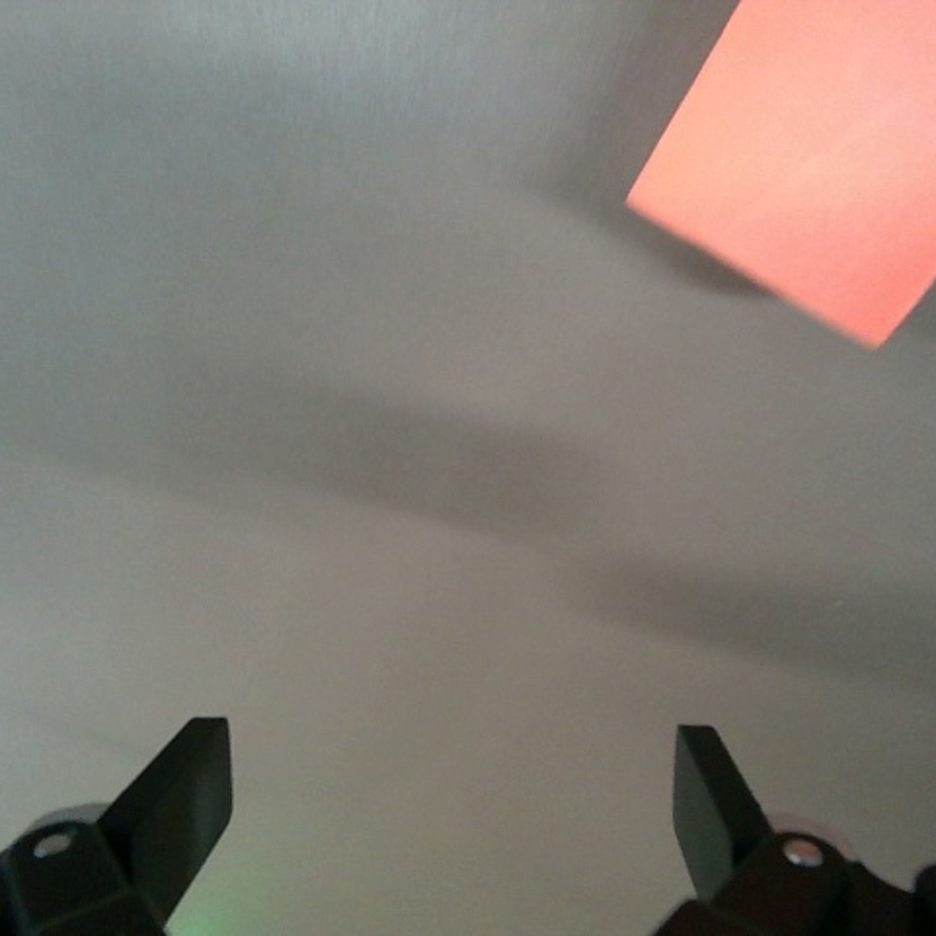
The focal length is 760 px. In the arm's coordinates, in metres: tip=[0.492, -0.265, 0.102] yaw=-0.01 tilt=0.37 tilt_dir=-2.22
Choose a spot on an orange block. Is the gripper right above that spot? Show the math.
Orange block: pixel (843, 141)
Spot straight below the gripper: (540, 542)
Offset right in the picture: about 0.070 m
Offset up in the picture: about 0.124 m
Picture right, in the arm's axes = (cos(yaw), sin(yaw)) = (cos(-0.01), sin(-0.01)) = (1.000, -0.010)
Picture up, in the arm's axes = (-sin(yaw), cos(yaw)) = (0.010, 1.000)
Move = offset right * picture right + offset up * picture up = 0.070 * (1.000, -0.010) + 0.124 * (0.010, 1.000) = (0.071, 0.123) m
Target = tip + move = (0.492, -0.265) + (0.071, 0.123) = (0.563, -0.142) m
Distance to move = sqrt(0.071^2 + 0.123^2) = 0.142 m
Lined up (within 0.02 m)? 0.142 >= 0.02, so no
